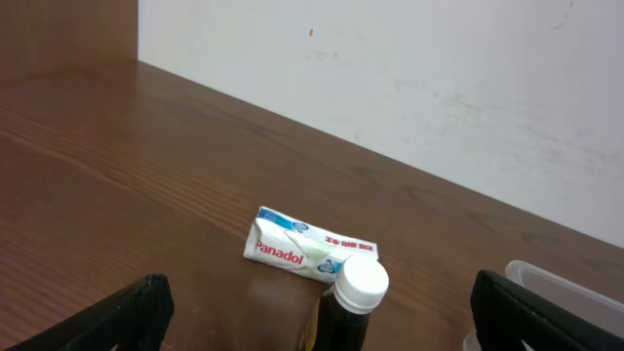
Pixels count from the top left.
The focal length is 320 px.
How wide does the white cap located at (363, 281) measure in centimetres? Just the number.
Answer:
2.8
